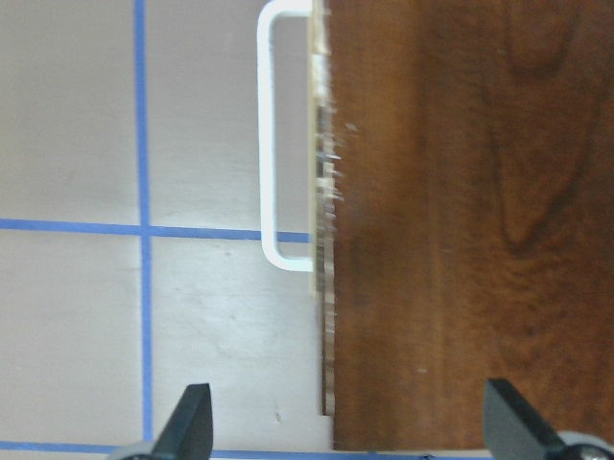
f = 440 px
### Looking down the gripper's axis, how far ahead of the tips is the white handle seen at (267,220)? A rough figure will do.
About 0.29 m

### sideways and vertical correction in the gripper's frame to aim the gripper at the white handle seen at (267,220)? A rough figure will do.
0.06 m to the left, 0.04 m up

